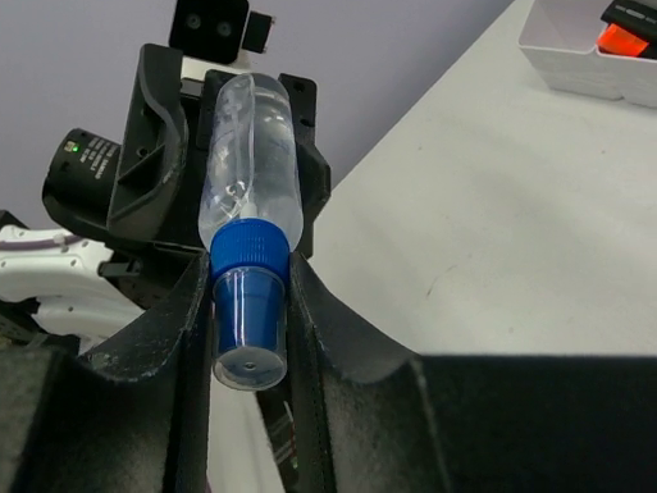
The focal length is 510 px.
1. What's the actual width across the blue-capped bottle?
About 30 mm.
